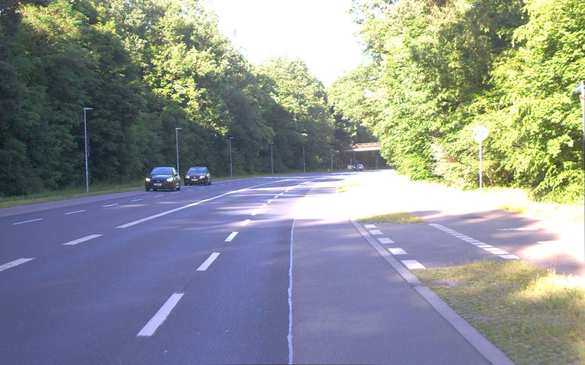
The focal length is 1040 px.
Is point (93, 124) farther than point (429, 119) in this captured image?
Yes

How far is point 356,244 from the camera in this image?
2062 cm

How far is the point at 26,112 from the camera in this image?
57044 millimetres

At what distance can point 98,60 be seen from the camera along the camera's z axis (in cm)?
6784

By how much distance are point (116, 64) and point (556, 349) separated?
67835 millimetres

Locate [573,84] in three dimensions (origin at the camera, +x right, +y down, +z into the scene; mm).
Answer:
(8772, -2910, 32403)

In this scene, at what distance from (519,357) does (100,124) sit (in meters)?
67.1

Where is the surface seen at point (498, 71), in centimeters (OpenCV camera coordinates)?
(990, -508, 4972)

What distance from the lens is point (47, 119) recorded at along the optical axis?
59467 mm

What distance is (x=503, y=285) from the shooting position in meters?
13.2

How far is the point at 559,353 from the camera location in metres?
8.52

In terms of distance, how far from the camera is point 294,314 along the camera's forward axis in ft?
35.1

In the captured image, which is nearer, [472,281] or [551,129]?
[472,281]

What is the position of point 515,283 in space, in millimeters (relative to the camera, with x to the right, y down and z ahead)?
(2857, 1323, 13246)

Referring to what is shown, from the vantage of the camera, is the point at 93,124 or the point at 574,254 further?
the point at 93,124

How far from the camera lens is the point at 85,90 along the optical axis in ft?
227

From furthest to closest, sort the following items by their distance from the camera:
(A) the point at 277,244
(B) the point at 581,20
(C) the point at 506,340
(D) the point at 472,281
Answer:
(B) the point at 581,20, (A) the point at 277,244, (D) the point at 472,281, (C) the point at 506,340

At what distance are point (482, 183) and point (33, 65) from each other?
24.9 m

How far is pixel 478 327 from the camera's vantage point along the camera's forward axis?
1003 cm

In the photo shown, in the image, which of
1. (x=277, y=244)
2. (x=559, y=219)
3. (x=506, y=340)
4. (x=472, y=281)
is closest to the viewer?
(x=506, y=340)

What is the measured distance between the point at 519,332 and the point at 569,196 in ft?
79.3

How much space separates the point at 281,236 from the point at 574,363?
14.6 m

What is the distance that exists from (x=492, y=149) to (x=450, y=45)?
6064 millimetres
